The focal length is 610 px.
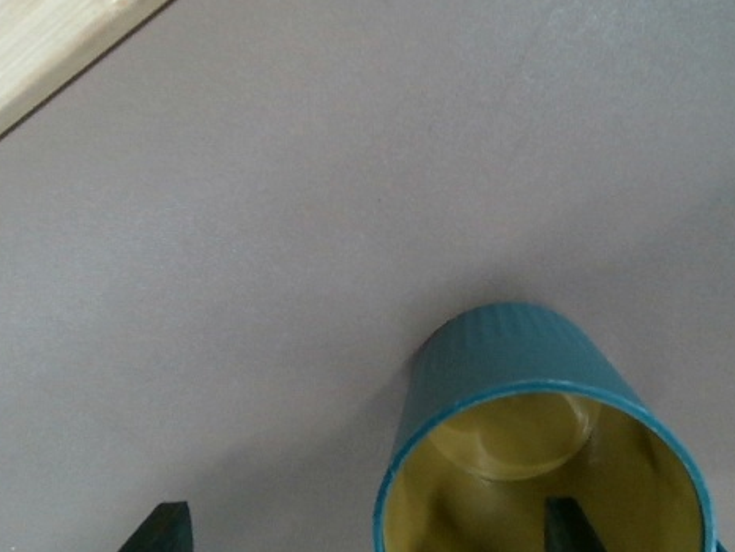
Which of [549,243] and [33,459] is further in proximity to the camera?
[33,459]

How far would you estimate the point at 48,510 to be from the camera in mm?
274

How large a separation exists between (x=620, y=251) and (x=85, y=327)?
0.695 feet

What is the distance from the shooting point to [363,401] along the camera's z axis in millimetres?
242

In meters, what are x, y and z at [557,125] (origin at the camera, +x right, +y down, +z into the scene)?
(0.067, -0.053, 0.213)

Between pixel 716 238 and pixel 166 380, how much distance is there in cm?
21.9

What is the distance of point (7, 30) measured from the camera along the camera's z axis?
0.22 meters

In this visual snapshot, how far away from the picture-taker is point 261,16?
222 mm

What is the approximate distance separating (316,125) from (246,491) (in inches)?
5.99

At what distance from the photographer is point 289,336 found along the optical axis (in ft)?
0.79

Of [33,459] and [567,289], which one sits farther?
[33,459]

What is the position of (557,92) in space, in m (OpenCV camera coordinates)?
(0.067, -0.064, 0.211)

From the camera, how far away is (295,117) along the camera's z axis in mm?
227

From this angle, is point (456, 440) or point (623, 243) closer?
point (623, 243)

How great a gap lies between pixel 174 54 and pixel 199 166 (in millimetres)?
41

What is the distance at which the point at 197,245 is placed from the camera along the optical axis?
9.49 inches

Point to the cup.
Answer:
(540,496)

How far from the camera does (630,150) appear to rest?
0.21m
